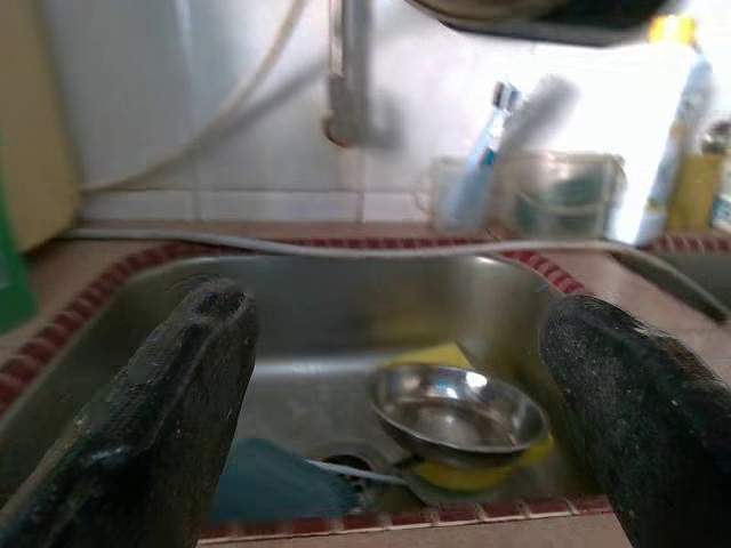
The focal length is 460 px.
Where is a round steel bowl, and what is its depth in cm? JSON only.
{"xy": [452, 416], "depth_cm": 40.1}
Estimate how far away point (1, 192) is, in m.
0.299
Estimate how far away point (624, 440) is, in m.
0.075
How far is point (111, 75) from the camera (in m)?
0.469
